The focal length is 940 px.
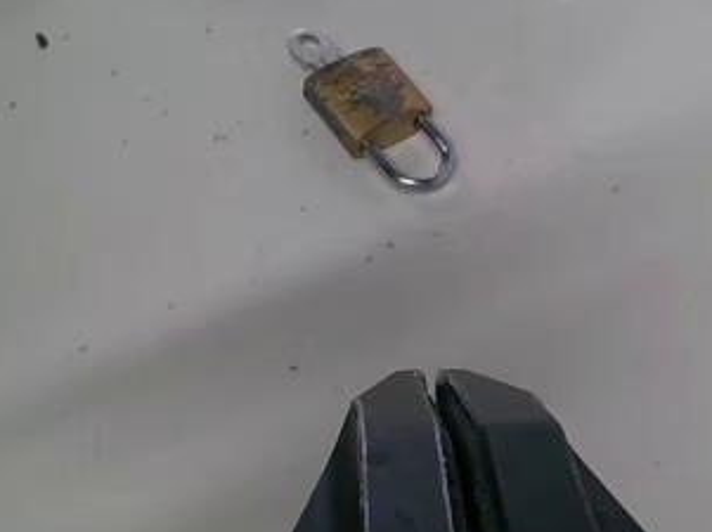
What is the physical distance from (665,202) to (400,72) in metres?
0.072

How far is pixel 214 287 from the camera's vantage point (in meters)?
0.202

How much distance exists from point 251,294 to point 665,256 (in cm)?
9.6

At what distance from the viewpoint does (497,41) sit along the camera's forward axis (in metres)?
0.248

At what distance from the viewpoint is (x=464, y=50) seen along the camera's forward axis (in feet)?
0.804

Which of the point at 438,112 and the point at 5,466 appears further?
the point at 438,112

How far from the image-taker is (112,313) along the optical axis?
7.69 inches

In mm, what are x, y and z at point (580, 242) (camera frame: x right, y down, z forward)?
(52, -5, 218)

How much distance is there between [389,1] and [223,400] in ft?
0.397

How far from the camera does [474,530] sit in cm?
7.0

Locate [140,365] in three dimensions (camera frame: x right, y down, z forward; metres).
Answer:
(-0.044, 0.020, 0.190)

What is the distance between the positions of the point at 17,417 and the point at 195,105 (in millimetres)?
87

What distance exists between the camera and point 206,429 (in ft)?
0.602

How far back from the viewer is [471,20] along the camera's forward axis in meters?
0.251

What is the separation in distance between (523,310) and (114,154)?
0.100m

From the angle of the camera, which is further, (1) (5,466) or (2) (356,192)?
(2) (356,192)

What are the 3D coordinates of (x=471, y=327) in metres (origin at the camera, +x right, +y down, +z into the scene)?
(0.025, 0.014, 0.203)

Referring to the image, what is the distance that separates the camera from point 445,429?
8.1 cm

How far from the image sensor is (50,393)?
18.4 centimetres

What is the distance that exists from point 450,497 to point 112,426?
0.403 feet

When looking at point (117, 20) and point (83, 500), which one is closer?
point (83, 500)
